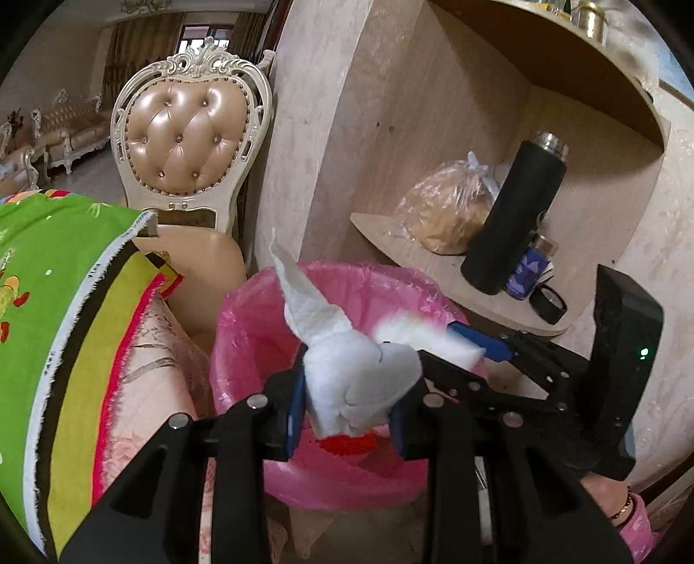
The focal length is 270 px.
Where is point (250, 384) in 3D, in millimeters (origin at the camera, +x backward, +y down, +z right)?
(-167, 68, -66)

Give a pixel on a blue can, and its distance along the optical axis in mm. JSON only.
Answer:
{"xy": [529, 269], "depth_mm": 301}

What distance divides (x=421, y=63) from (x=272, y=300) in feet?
1.167

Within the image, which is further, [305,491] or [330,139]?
[330,139]

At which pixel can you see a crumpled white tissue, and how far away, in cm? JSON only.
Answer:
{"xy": [347, 369], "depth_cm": 8.9}

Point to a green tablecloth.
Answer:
[44,278]

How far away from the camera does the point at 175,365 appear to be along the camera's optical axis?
0.548 ft

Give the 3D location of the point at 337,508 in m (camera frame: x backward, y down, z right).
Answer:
(-0.123, 0.139, -0.006)

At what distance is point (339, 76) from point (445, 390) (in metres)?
0.380

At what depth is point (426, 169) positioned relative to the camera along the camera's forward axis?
37.1 cm

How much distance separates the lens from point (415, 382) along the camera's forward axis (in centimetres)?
9.1

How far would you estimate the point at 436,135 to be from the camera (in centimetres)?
33.6

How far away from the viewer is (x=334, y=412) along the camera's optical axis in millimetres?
88

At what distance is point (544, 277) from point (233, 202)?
866 millimetres

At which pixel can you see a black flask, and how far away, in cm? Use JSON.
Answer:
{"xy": [516, 208], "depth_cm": 25.2}

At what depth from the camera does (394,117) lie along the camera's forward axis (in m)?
0.307

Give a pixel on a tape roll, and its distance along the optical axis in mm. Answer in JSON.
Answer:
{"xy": [549, 304], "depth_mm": 301}

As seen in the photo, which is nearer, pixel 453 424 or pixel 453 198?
pixel 453 424

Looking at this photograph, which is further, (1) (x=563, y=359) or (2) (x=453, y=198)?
(2) (x=453, y=198)

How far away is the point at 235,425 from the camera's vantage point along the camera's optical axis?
65 millimetres

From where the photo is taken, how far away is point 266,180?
0.724 metres

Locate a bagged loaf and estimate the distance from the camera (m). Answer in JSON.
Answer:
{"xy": [447, 208], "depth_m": 0.320}

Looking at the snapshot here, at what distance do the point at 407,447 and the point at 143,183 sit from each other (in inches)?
38.01
